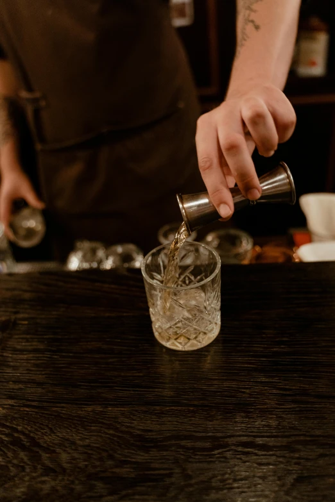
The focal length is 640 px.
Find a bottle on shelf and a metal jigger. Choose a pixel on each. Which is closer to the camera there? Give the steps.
Bottle on shelf: pixel (312, 48), depth ≈ 156.8 cm
Metal jigger: pixel (270, 193), depth ≈ 64.7 cm
Depths: 64.7 < 156.8
Answer: metal jigger
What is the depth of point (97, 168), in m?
1.158
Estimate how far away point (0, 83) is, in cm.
122.4
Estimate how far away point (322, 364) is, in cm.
64.6
